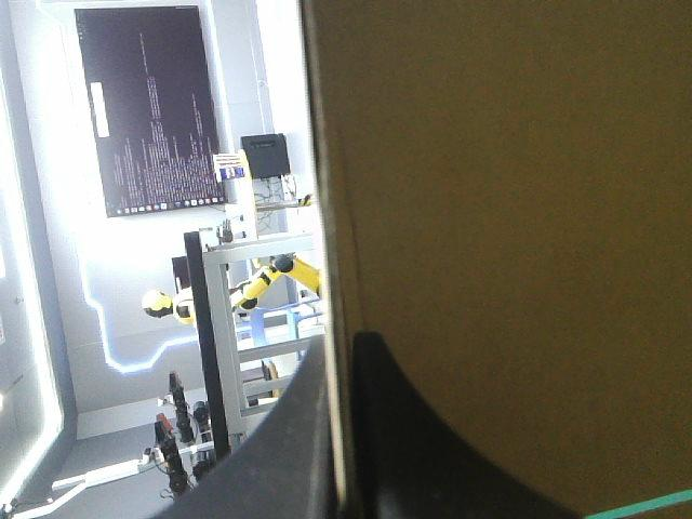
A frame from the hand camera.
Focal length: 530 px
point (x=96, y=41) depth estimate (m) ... 4.366
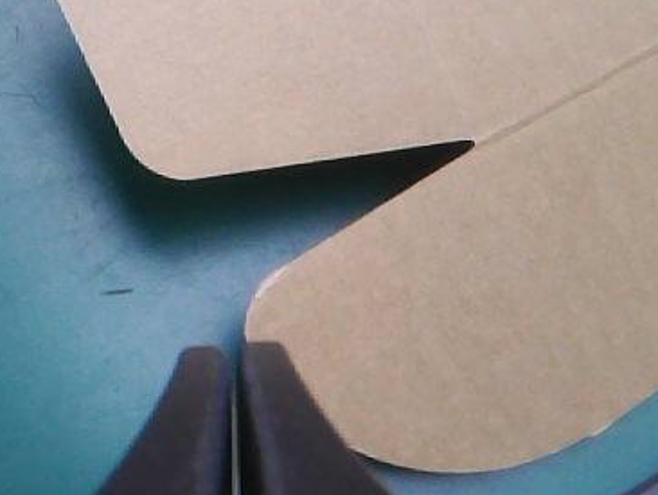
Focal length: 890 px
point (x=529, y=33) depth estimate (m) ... 0.298
